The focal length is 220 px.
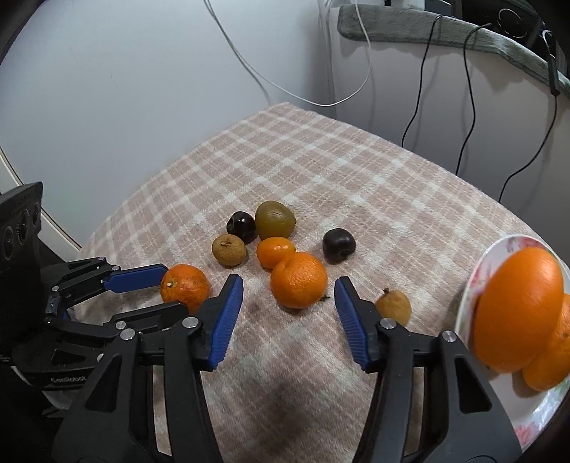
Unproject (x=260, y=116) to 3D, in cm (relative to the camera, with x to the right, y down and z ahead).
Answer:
(-4.5, -18.5, 34.1)

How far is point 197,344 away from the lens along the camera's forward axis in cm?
6.7

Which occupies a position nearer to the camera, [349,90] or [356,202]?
[356,202]

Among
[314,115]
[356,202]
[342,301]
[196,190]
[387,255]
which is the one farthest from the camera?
[314,115]

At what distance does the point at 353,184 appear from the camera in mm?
207

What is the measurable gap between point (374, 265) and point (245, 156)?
0.204 m

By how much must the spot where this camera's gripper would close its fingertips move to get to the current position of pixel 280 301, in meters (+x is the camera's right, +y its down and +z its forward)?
(-0.005, 0.013, 0.006)

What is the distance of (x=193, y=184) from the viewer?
10.14 inches

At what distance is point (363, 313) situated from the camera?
3.27 inches

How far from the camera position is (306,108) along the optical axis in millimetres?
439

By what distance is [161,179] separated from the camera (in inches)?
11.01

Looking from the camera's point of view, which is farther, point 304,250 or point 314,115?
point 314,115

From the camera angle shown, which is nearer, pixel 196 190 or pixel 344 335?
pixel 344 335

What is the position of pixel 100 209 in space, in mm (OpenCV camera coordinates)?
(-299, -23, 256)

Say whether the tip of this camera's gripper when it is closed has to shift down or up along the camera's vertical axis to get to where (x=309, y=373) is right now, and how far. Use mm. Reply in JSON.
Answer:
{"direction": "down", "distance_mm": 57}

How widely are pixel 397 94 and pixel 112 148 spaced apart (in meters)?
0.507

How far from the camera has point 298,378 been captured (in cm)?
11.3

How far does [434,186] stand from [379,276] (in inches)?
4.88

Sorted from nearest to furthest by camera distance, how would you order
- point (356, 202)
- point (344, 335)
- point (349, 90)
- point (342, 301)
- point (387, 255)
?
point (342, 301), point (344, 335), point (387, 255), point (356, 202), point (349, 90)

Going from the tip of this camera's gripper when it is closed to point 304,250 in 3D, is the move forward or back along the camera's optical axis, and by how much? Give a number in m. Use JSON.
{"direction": "forward", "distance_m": 0.046}

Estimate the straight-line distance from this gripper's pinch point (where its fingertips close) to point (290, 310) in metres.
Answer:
0.029

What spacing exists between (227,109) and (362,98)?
0.293m

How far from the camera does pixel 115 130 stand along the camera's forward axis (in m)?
0.220

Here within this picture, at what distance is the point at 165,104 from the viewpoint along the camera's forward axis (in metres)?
0.252

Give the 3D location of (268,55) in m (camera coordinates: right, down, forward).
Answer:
(-0.032, -0.307, 0.309)

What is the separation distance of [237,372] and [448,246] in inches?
7.47

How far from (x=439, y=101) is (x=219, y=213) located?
1.339 feet
